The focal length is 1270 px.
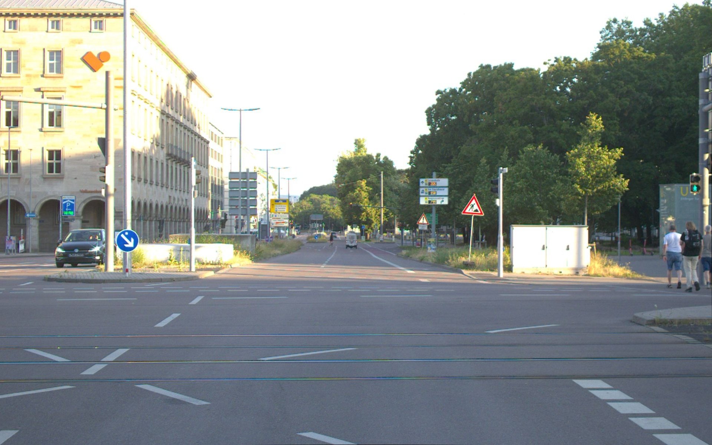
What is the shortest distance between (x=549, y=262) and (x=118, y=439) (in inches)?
1499

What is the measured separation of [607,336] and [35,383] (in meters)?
7.87

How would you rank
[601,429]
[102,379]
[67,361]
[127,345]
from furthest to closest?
[127,345], [67,361], [102,379], [601,429]

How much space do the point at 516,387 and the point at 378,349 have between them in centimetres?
358

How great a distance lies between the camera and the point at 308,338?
15914 mm

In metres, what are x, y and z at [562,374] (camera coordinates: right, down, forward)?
(1.98, 1.47, 12.04)

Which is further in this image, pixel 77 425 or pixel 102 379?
pixel 102 379

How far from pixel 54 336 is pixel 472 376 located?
6.57 m

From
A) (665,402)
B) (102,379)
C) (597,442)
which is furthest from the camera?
(102,379)

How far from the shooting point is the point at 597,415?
9507 millimetres

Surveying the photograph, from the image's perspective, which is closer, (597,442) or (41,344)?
(597,442)

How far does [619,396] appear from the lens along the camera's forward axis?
1050 centimetres

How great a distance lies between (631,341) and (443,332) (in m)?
2.54

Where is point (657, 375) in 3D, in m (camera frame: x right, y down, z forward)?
(2.85, 1.46, 11.91)

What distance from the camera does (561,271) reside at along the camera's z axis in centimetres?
4551

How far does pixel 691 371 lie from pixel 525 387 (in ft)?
6.78

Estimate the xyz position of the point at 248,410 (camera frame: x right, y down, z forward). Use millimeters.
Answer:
(-807, 1467, 9752)

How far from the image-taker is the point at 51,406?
394 inches

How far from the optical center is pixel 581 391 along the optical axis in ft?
35.6

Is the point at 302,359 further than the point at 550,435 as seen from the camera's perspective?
Yes

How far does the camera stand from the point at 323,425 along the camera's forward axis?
359 inches

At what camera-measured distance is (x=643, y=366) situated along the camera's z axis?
12896 mm

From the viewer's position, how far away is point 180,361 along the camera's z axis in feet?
42.9
